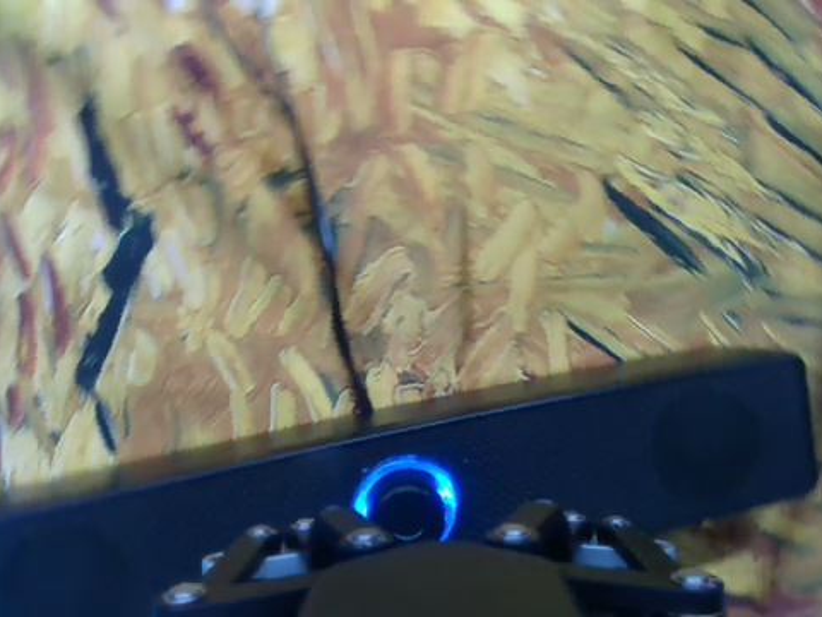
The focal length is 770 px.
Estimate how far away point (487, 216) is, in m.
0.329
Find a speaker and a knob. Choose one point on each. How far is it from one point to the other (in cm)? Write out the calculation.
Speaker: pixel (663, 439), depth ≈ 28.4 cm
Knob: pixel (405, 497), depth ≈ 26.6 cm
Difference across the image ≈ 9.5 cm
Depth difference = 28.4 - 26.6 = 1.8 cm
Straight-line distance = √(difference across the image² + depth difference²) = √(9.5² + 1.8²) = 9.7 cm
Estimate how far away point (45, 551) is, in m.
0.253
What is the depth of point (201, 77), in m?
0.307
